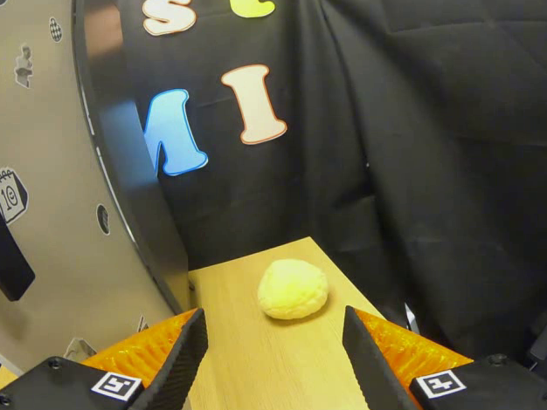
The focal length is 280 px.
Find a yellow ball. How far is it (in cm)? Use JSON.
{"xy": [293, 290], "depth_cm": 55.8}
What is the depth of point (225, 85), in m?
0.777
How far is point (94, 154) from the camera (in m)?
0.313
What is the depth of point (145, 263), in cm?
38.7
